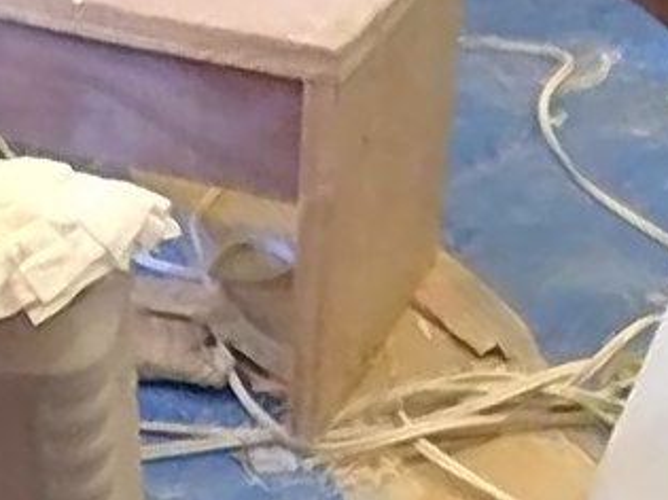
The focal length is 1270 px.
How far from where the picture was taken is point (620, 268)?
3.091 feet

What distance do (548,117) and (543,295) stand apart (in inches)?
9.22

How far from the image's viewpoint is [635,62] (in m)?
1.212

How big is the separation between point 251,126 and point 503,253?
25.1 cm

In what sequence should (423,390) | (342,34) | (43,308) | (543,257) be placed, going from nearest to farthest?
(43,308) < (342,34) < (423,390) < (543,257)

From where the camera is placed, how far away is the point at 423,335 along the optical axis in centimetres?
86.3

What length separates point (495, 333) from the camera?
853 millimetres

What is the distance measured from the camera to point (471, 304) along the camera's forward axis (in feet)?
2.891

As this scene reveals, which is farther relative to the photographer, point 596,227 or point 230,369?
point 596,227

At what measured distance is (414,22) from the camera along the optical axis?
29.73 inches

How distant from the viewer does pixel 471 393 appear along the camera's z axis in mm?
787

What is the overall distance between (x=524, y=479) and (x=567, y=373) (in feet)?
0.231

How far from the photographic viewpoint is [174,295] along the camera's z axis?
83.2cm

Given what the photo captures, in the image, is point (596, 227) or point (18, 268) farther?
point (596, 227)

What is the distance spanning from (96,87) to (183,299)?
147 millimetres

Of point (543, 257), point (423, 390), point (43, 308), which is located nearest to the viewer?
point (43, 308)

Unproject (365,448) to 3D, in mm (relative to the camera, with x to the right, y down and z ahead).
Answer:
(19, 118, 753)

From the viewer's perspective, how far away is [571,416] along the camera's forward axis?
30.76 inches

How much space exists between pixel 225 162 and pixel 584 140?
39.4cm

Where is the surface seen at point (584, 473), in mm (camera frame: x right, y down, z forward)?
(151, 136, 769)

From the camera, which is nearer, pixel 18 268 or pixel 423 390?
pixel 18 268

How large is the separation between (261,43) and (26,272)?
0.200 meters

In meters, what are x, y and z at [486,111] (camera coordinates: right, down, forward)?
(0.131, -0.119, 1.113)
